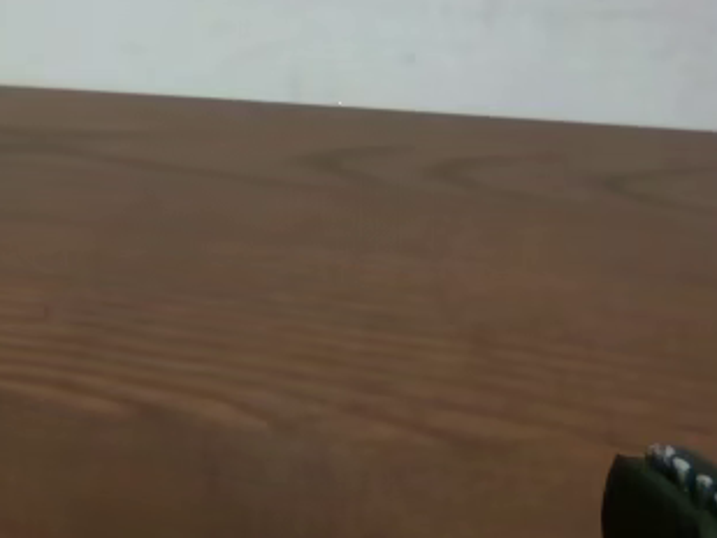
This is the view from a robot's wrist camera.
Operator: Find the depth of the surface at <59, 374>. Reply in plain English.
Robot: Estimated at 33.3 centimeters.
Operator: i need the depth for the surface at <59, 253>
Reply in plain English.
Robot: I'd estimate 40.8 centimeters.
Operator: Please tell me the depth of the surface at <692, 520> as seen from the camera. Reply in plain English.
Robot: Roughly 9.0 centimeters from the viewpoint.
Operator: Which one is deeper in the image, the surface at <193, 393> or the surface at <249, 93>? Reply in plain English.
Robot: The surface at <249, 93>, I'd say.
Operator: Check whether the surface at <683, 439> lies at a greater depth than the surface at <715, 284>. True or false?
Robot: false
